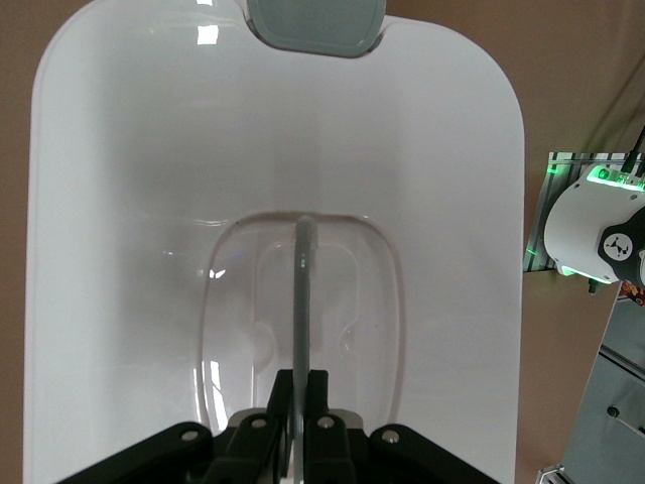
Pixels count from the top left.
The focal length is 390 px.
Please tell me the depth of the spot at (446, 172) as seen from the camera.
a: 5 centimetres
b: 10 centimetres
c: 2 centimetres
d: 21 centimetres
-> d
From this vantage point, how far off is the spot at (223, 141)?
a: 31 centimetres
b: 19 centimetres
-> b
Looking at this photo, is the spot at (511, 271) or the spot at (569, 246) farther from where the picture was taken?
a: the spot at (511, 271)
b: the spot at (569, 246)
-> b
